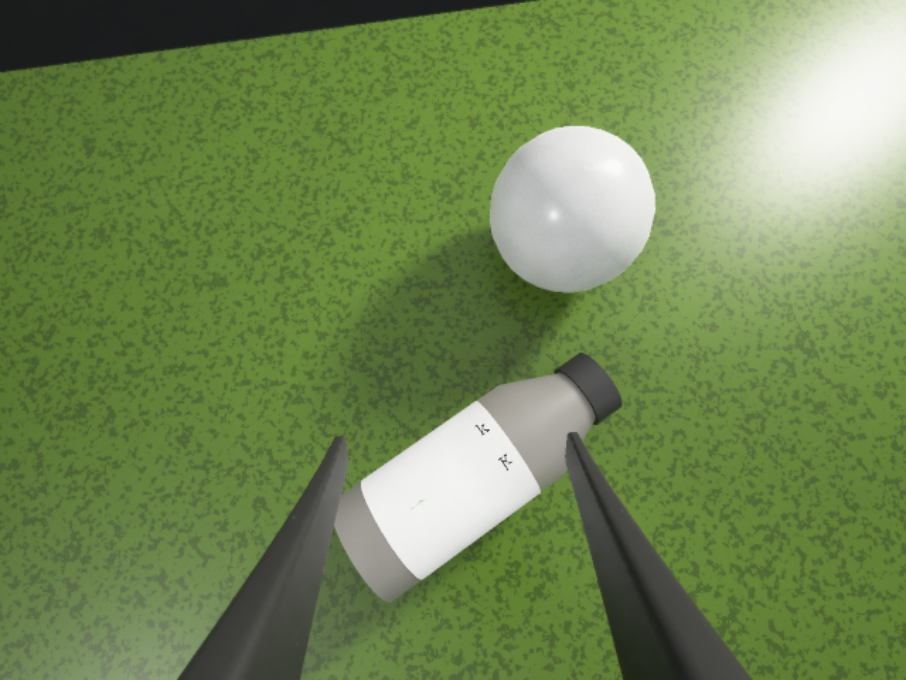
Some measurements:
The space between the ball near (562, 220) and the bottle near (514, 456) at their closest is 2.8cm.
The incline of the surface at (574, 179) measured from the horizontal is 10 deg.
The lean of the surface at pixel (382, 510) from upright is 71 deg.
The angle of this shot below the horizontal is 76 deg.
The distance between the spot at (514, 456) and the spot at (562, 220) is 9.5cm.
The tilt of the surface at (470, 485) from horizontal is 9 deg.
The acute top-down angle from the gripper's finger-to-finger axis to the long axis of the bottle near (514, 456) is 34 deg.
